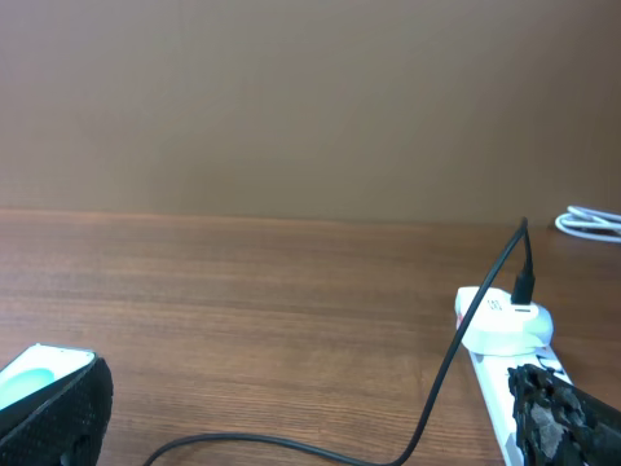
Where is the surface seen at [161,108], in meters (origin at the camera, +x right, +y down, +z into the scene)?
(-0.212, -0.177, 0.595)

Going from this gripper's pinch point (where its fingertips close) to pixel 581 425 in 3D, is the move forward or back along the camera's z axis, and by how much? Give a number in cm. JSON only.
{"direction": "back", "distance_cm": 2.3}

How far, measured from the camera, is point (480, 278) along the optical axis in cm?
49.0

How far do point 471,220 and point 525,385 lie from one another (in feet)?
1.904

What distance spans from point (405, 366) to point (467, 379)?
0.051m

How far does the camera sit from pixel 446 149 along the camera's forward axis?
1.930 feet

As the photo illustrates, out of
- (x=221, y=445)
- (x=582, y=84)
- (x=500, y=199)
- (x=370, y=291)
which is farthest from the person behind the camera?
(x=500, y=199)

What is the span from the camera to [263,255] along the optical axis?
1.777 feet

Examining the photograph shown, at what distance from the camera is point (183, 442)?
0.963ft

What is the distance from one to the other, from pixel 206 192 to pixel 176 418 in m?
0.395

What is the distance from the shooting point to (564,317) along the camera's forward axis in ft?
1.393

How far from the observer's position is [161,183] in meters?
0.646

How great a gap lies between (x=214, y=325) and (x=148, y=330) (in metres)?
0.063

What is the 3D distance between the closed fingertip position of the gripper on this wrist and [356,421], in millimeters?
241

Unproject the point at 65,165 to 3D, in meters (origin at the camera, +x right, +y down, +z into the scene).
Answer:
(-0.378, -0.105, 0.646)

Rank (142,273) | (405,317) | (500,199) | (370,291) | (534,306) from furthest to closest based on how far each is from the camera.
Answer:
(500,199), (142,273), (370,291), (405,317), (534,306)

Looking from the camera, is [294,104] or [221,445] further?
[294,104]

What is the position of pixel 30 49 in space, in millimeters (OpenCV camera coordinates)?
(-384, -251, 573)

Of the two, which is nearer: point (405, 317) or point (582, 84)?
point (405, 317)

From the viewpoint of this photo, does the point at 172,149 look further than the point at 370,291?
Yes

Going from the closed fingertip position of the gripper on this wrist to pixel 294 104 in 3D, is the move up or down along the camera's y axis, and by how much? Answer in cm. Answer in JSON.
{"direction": "up", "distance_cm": 21.2}

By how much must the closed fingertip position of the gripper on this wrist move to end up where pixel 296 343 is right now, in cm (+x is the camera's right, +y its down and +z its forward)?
(-1.3, 6.7, 29.3)

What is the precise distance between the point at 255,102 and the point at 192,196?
7.01 inches

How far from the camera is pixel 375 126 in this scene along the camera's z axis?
582 mm

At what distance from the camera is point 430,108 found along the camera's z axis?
56.6cm

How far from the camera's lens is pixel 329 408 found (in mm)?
321

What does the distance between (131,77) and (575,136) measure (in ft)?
2.021
